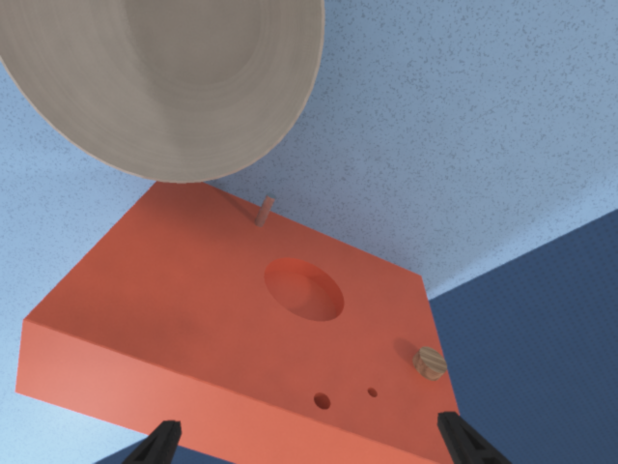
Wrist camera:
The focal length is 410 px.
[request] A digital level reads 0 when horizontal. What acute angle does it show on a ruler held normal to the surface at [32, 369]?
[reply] About 90 deg
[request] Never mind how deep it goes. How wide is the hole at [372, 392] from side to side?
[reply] About 5 mm
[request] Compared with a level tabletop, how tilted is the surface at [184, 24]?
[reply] About 0 deg
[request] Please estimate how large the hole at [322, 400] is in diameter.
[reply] About 8 mm
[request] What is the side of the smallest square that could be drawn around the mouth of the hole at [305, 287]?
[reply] About 49 mm
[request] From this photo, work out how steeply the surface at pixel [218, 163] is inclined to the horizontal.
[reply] About 73 deg
